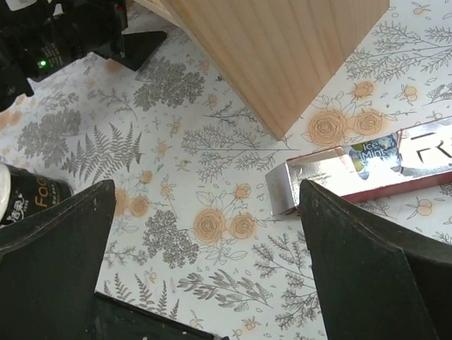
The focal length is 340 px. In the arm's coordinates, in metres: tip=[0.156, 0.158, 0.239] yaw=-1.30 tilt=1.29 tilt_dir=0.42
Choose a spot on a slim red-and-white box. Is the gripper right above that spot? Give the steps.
Slim red-and-white box: pixel (383, 163)
Where the gripper would land: (311, 243)
Offset right in the picture ~ 0.076 m
Offset up in the picture ~ 0.060 m
Picture right, in the arm's axes = (cos(yaw), sin(yaw)) = (cos(-1.30), sin(-1.30)) = (0.267, -0.964)
Picture up, in the arm's axes = (-sin(yaw), cos(yaw)) = (0.964, 0.267)
Move = offset right * picture right + offset up * picture up = 0.076 * (0.267, -0.964) + 0.060 * (0.964, 0.267) = (0.078, -0.057) m
New position = tip + move = (0.156, 0.158) + (0.078, -0.057) = (0.234, 0.101) m
Length of the move = sqrt(0.078**2 + (-0.057)**2) = 0.097 m
Lined up (within 0.02 m)? 0.097 >= 0.02, so no
